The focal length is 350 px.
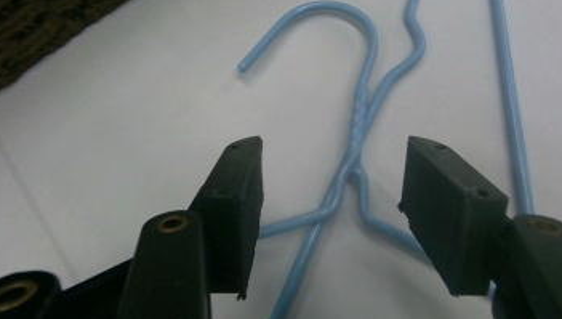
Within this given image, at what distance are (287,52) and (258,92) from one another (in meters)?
0.024

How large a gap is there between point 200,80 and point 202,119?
0.020 meters

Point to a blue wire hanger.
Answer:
(362, 121)

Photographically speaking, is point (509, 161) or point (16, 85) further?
point (16, 85)

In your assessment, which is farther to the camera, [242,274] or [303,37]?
[303,37]

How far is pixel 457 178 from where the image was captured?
74 millimetres

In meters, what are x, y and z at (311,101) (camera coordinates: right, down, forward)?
(0.013, -0.025, 0.150)

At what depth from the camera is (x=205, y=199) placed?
7.2cm

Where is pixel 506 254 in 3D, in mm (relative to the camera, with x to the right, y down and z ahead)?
(44, 18, 65)

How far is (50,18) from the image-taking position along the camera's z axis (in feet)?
0.552

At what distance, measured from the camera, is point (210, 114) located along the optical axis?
157mm

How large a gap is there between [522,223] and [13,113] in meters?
0.210

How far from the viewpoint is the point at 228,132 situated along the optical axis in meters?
0.153

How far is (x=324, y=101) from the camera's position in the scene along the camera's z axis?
149 millimetres

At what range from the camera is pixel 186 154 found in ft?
0.501

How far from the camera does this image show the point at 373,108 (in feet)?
0.470

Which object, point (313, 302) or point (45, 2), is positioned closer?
point (313, 302)

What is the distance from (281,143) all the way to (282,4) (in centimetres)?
7.3
